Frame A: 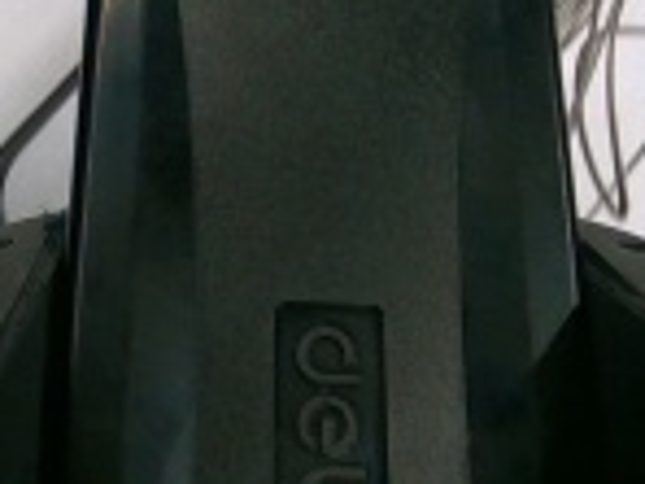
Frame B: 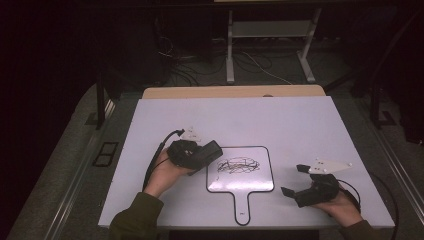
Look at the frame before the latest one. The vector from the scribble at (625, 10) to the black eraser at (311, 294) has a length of 149 mm.
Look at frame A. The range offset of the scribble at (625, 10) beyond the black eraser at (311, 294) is 124 mm.
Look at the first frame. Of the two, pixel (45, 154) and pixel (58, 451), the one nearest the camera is pixel (58, 451).
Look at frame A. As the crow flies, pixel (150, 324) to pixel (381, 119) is 28 mm.
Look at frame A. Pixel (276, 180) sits 84 mm from the camera.
